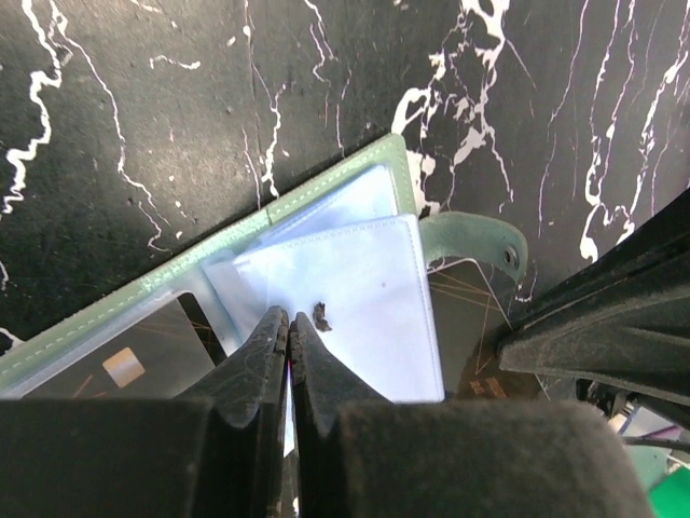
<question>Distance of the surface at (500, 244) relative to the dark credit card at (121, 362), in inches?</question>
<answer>5.3 inches</answer>
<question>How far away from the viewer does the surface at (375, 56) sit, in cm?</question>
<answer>15.3 centimetres</answer>
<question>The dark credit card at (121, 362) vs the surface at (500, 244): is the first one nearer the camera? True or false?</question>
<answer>true</answer>
